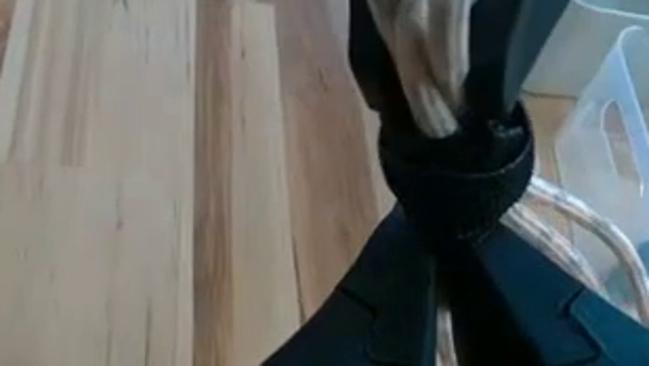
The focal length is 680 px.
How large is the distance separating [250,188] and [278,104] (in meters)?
0.053

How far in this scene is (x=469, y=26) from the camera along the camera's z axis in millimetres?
79

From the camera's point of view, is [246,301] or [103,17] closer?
[246,301]

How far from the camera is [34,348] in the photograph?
270 millimetres

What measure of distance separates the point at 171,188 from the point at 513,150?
0.251 m

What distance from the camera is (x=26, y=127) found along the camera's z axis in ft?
1.032

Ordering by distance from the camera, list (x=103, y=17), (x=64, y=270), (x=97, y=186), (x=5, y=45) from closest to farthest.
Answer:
(x=64, y=270) → (x=97, y=186) → (x=5, y=45) → (x=103, y=17)

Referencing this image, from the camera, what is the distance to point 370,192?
13.47 inches

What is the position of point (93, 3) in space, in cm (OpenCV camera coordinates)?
(-12.0, -9.4, 35.9)

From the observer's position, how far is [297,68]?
0.371 m

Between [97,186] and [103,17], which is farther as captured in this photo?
[103,17]

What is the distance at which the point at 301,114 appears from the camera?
1.168ft

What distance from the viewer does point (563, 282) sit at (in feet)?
0.247

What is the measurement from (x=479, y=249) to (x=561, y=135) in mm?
327

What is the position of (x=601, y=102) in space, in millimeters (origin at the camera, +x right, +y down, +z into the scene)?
(145, -42, 342)

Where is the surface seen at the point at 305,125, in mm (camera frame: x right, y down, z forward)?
(-9, -30, 354)

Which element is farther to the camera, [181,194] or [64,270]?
[181,194]

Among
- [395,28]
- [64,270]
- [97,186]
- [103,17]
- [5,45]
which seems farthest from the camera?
[103,17]

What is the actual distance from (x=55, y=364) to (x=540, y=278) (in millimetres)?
235

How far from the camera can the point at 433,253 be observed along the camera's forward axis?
86 mm

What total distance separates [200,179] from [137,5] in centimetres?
11.1

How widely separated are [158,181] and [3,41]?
0.105m

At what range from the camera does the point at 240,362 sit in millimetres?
287
